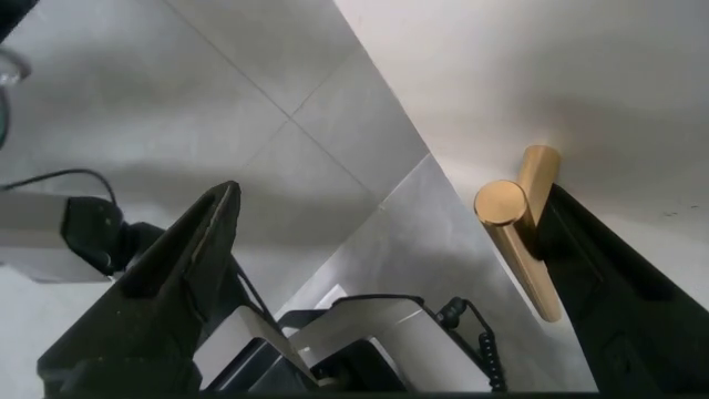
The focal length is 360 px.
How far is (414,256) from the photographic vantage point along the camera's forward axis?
904 millimetres

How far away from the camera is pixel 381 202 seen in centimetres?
96.3
